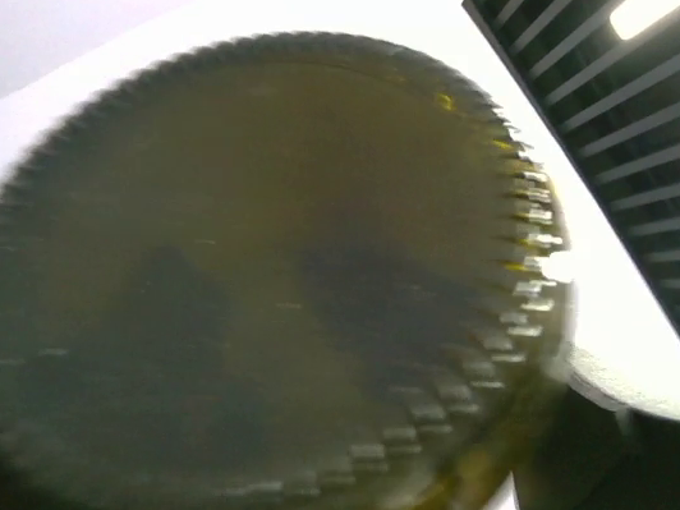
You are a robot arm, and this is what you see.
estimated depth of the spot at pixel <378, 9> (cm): 72.2
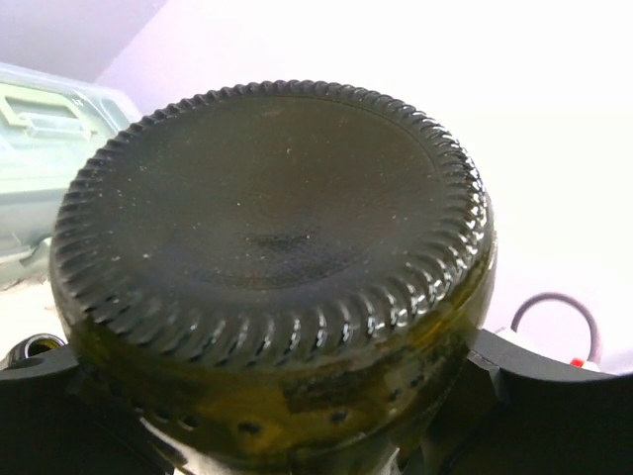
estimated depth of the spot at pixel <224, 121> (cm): 8.9
